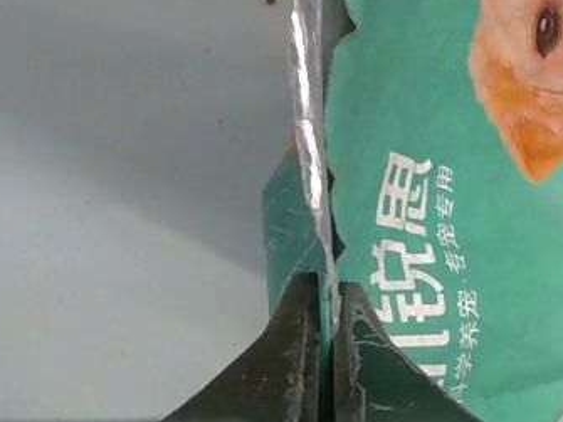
Given the point at (44,66) and the point at (362,387), return the one closer to the camera.
Answer: The point at (362,387) is nearer the lens.
How far away from the viewer does the point at (368,83) sit? Give it in centimetres. Roughly is fine.
Answer: The point at (368,83) sits about 16 cm away.
How far away does the point at (197,140) sit from the point where this was shot? Give it in centimetres. Roughly is fine.
Answer: Close to 53 cm.
Depth to the point at (251,301), please. Give it in centimetres. Roughly is fine.
Answer: 50 cm or so.
Find the distance between the point at (555,110) and the camera. Give it in centimetres. Roughly is fine.
Answer: It's about 20 cm away.
Please report the distance between the lens and the point at (224,306). Give it in centimetres. Roughly is fine.
Answer: The camera is 51 cm from the point at (224,306).
Measure the point at (251,301) to the point at (362,387), straight line. Give it in centimetres. Roughly is fine.
Answer: Around 41 cm.
